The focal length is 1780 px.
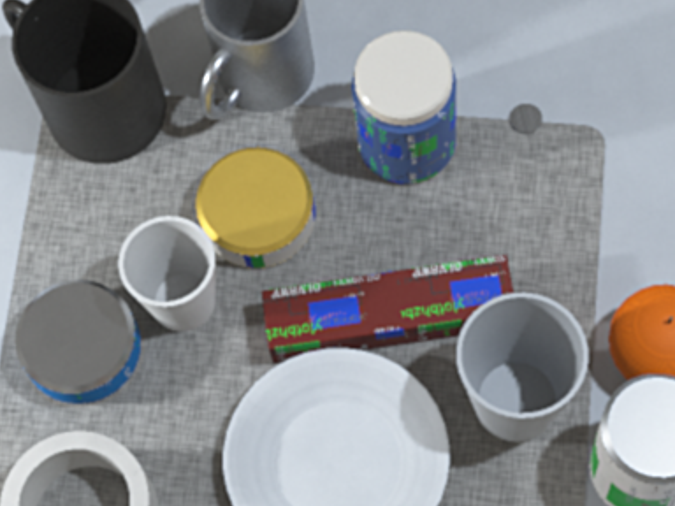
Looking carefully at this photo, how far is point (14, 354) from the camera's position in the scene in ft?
4.260

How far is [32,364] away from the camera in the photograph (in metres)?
1.258

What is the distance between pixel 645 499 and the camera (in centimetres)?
116.9

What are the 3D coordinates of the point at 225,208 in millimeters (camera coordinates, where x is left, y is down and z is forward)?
(81, -32, 1292)

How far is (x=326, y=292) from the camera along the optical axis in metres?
1.263

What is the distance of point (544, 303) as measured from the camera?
1178 mm

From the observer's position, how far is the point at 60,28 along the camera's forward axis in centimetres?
132.1

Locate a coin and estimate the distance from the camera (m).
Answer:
(526, 118), 1.339 m

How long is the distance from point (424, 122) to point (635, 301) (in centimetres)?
19.2

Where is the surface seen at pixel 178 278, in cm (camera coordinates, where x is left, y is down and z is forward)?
(11.6, 1.9, 130.8)

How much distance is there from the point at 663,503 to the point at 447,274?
0.222 metres

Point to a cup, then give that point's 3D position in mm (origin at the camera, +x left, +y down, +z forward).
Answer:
[521, 364], at (-131, 80, 1268)

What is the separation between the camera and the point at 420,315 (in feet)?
4.111

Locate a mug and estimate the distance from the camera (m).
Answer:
[250, 14], 1.357 m

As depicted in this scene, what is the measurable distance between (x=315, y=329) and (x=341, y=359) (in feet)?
0.097

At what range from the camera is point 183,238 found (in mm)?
1259
